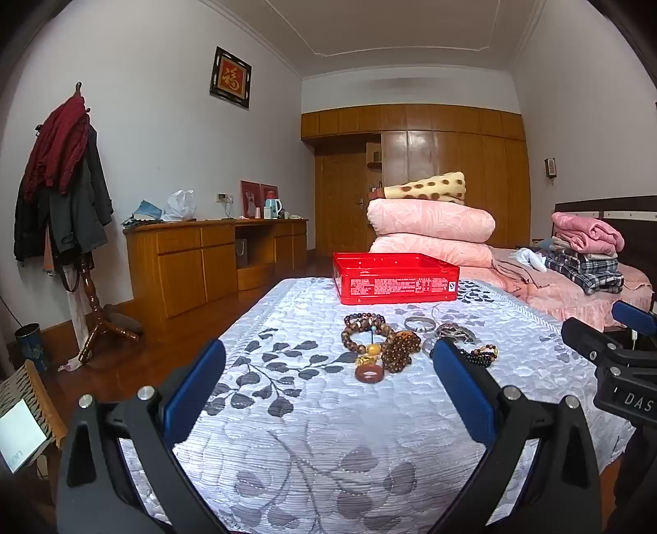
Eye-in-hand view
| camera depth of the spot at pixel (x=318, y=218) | 177 in |
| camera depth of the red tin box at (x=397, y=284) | 18 in |
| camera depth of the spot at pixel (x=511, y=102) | 99 in |
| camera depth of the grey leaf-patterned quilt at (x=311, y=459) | 5 in |
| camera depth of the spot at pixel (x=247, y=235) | 98 in |
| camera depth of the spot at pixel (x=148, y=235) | 50 in |
